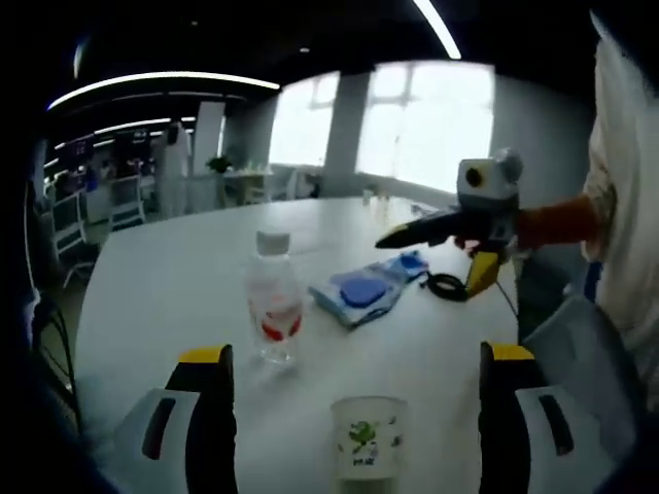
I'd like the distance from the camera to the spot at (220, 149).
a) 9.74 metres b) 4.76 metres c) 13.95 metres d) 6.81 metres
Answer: b)
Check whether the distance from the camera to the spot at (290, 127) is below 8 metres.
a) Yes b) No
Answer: a)
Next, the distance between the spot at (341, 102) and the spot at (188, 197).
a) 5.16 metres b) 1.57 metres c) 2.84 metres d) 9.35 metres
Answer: c)
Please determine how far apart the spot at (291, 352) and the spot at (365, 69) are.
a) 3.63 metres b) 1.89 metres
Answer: a)
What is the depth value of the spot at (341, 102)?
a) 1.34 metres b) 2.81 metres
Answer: b)
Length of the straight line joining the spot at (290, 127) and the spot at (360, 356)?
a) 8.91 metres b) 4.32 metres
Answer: b)
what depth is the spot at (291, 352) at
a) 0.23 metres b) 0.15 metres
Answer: a)
